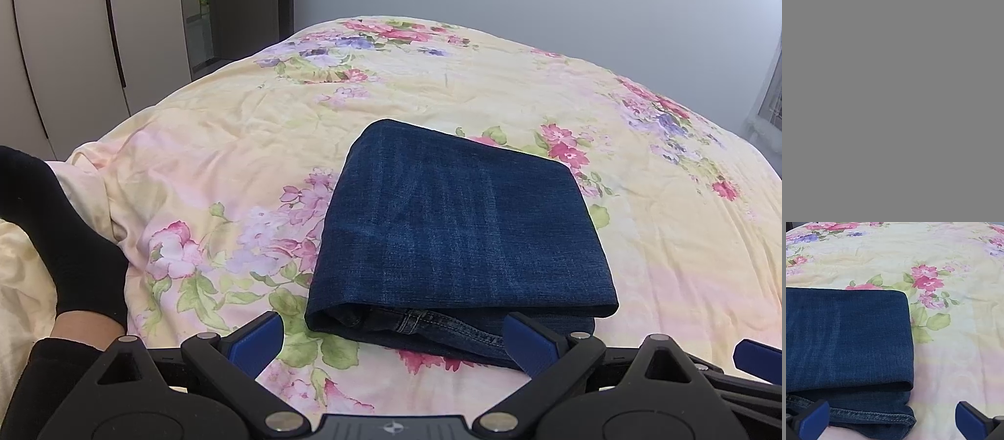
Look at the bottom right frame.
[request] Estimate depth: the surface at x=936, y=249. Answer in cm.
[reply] 71.9 cm.
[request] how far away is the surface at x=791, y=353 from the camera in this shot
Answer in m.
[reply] 0.283 m.
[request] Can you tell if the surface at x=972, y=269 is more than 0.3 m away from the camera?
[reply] Yes.
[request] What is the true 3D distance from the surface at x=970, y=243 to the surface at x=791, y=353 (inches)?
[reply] 28.6 in.
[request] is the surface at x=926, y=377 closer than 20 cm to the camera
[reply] No.
